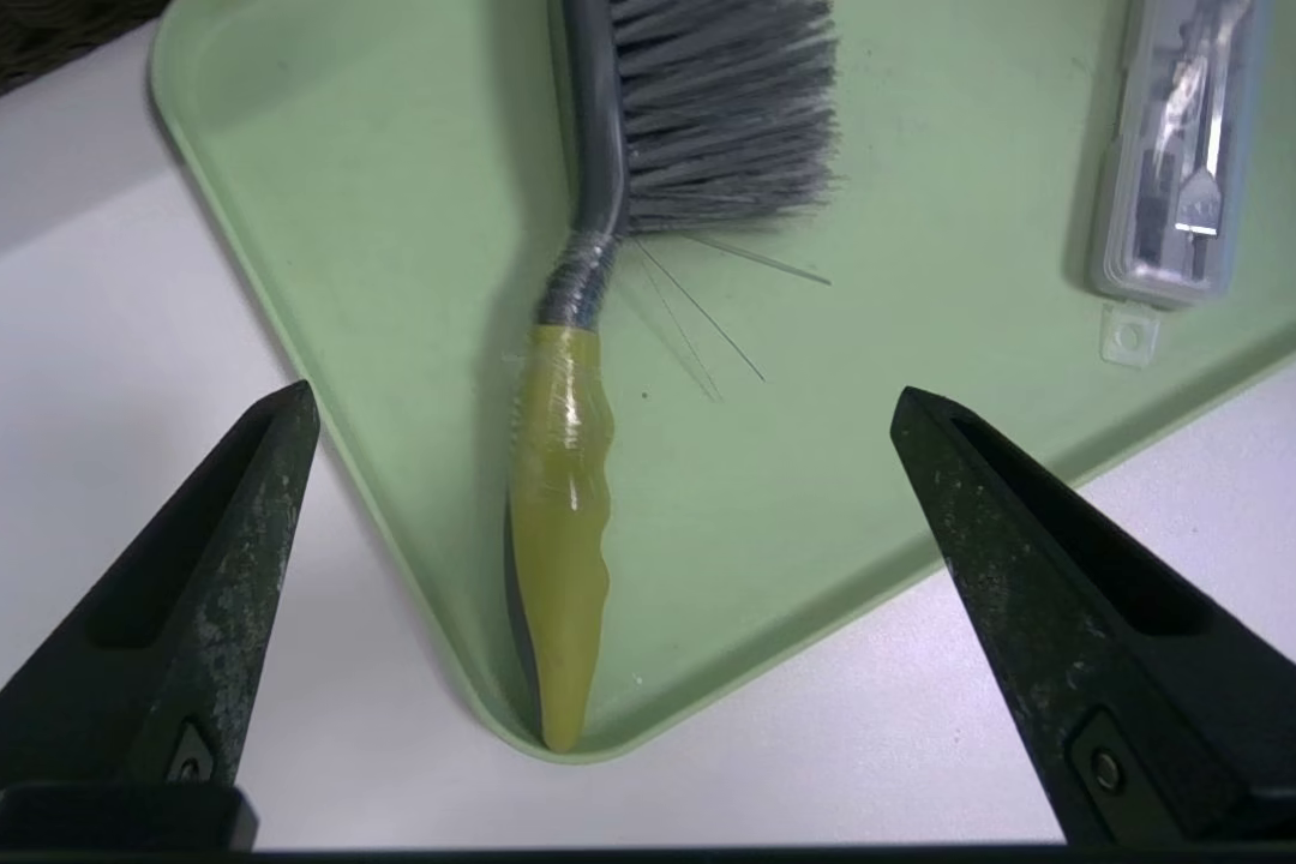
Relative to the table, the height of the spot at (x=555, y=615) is 28 millimetres.
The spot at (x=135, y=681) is 164 millimetres above the table.
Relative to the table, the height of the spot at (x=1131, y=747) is 162 millimetres.
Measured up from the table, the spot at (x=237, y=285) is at 0 millimetres.
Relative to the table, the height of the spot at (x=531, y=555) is 28 millimetres.
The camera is 237 millimetres above the table.
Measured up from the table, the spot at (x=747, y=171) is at 34 millimetres.
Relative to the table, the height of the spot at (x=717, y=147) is 36 millimetres.
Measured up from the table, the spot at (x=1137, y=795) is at 162 millimetres.
